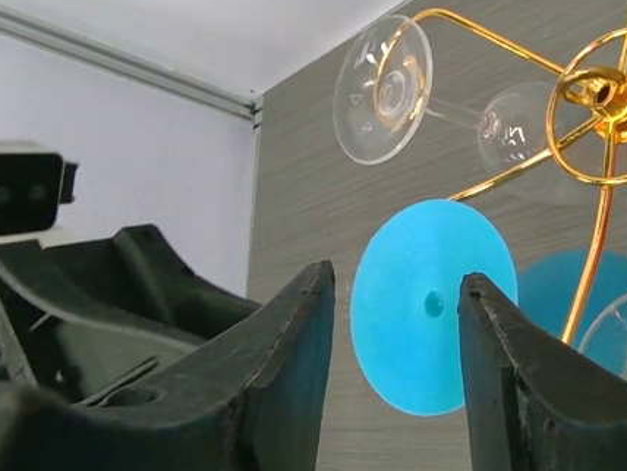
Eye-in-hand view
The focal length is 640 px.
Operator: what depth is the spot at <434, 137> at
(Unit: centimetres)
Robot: 73.3
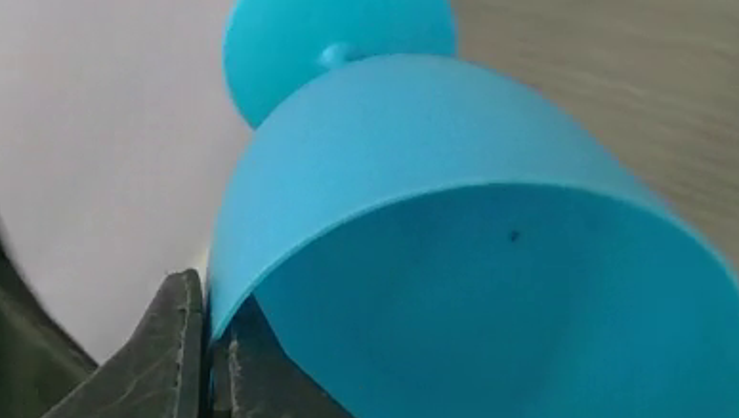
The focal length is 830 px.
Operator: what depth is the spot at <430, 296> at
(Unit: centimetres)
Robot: 17.6
